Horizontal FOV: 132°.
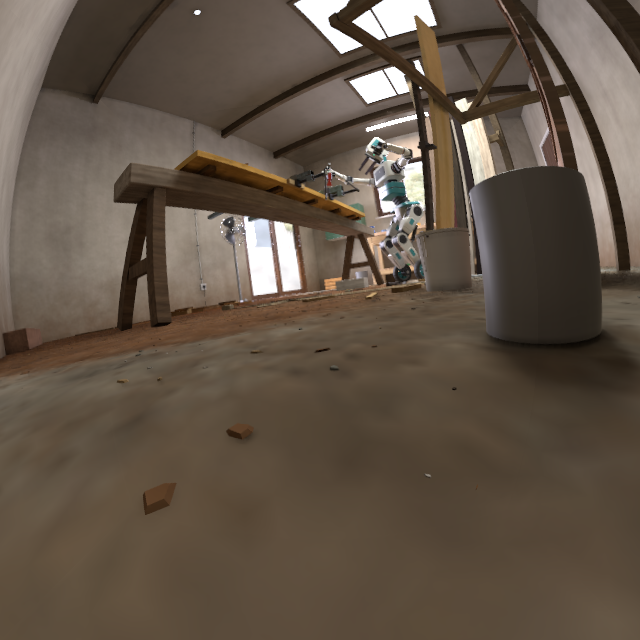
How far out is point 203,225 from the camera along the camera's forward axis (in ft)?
11.277

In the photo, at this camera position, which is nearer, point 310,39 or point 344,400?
point 344,400

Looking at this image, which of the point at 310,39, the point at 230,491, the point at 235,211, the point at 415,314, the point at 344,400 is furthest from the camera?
the point at 310,39

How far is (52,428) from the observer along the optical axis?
0.308 ft

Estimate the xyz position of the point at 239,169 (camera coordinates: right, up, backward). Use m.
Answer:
(-0.437, 0.817, -1.314)

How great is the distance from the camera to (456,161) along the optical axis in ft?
7.477

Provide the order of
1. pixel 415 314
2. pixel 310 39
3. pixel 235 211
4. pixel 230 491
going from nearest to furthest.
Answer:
pixel 230 491 < pixel 415 314 < pixel 235 211 < pixel 310 39

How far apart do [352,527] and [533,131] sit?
5602mm

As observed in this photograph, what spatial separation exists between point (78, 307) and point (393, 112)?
197.24 inches

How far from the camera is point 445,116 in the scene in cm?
125.0

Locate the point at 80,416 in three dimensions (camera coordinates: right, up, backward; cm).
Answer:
(-14.1, -5.7, -11.4)

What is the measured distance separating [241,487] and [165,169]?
1402 millimetres

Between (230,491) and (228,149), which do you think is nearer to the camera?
(230,491)

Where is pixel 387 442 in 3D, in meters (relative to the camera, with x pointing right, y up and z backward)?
(0.023, -0.041, -0.085)

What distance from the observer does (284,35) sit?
184.1 cm

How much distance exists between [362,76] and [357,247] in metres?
3.266

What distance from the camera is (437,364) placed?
144mm

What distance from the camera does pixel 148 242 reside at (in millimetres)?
987

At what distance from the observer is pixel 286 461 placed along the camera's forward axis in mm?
82

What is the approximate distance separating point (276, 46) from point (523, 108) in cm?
417.6

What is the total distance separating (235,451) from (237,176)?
64.33 inches

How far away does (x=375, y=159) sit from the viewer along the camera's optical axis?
1777 millimetres

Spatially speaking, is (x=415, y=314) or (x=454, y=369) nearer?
(x=454, y=369)
